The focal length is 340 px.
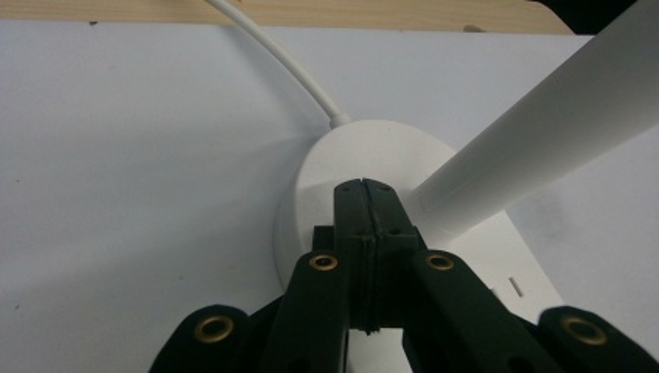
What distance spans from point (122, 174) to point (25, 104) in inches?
1.74

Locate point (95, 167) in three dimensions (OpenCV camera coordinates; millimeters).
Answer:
(-86, -7, 124)

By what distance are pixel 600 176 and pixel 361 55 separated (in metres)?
0.210

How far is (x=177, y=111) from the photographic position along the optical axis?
14.8 centimetres

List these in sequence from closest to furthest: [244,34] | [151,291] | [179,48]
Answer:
[151,291] → [179,48] → [244,34]

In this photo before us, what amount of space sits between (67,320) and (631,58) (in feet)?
0.501

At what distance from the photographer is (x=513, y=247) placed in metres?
0.141

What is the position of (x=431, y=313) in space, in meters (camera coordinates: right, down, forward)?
(0.018, 0.023, 0.061)

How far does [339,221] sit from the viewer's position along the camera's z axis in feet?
0.266

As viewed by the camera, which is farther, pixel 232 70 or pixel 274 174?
pixel 232 70

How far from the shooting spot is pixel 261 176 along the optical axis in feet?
0.485

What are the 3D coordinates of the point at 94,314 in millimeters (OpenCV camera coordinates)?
(-72, 39, 103)

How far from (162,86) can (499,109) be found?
227 mm

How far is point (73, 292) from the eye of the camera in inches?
4.07

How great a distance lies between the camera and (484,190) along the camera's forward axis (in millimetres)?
94

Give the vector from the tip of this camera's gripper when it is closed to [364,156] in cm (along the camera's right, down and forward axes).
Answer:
(0.4, -2.0, 2.1)

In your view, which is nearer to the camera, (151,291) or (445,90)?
(151,291)

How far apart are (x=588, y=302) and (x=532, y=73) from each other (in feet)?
0.682

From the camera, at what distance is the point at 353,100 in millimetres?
196

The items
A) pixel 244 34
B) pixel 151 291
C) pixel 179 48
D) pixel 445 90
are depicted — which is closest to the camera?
pixel 151 291

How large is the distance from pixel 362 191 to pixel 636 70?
62mm

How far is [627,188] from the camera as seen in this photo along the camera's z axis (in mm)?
267

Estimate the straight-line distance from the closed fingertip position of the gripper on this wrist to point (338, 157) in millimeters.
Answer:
25

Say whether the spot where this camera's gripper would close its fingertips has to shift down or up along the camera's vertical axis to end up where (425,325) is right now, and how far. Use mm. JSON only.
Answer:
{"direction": "down", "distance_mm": 19}

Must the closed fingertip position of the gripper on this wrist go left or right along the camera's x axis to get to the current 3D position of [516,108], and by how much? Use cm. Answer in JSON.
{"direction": "right", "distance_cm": 3.6}

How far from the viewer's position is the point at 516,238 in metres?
0.144
